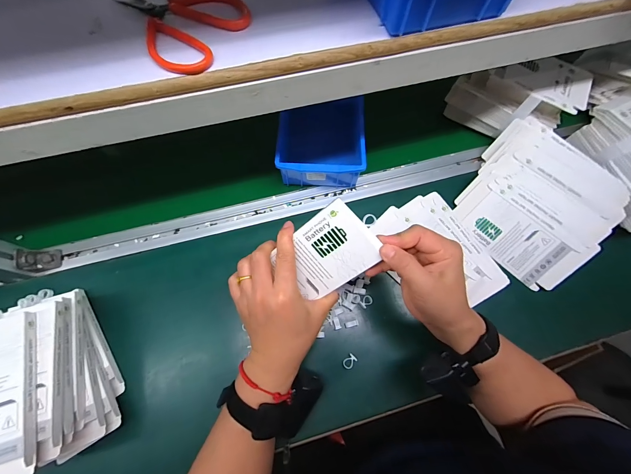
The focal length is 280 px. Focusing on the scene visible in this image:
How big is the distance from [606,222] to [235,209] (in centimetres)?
54.1

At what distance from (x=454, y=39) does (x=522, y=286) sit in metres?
0.35

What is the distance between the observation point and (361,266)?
0.29 metres

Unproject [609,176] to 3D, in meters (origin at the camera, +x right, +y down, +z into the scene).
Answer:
(0.434, -0.090, 0.415)

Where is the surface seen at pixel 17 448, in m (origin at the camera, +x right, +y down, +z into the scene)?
(-0.269, 0.191, 0.253)

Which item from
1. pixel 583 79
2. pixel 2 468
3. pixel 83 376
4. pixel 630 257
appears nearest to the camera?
pixel 2 468

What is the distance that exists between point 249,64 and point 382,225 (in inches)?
10.89

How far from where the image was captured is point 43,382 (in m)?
0.28

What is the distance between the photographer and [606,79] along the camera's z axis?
0.46 metres

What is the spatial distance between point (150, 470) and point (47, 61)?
0.56 meters

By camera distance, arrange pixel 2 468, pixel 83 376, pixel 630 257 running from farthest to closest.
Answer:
pixel 630 257
pixel 83 376
pixel 2 468

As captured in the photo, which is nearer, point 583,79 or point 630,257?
point 630,257

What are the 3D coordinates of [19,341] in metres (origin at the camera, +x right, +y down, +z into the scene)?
(-0.299, 0.105, 0.283)

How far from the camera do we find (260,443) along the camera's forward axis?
11.10 inches

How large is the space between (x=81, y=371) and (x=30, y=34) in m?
0.44

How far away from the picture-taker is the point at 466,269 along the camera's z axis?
41.3 centimetres

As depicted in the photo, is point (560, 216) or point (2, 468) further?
point (560, 216)

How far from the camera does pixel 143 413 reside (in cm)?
34.6

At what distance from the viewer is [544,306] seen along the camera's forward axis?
40.7cm

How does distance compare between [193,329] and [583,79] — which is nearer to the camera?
[193,329]

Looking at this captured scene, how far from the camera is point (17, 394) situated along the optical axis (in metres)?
0.27

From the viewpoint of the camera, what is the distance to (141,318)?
38.7 centimetres

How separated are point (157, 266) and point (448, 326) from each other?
15.13 inches
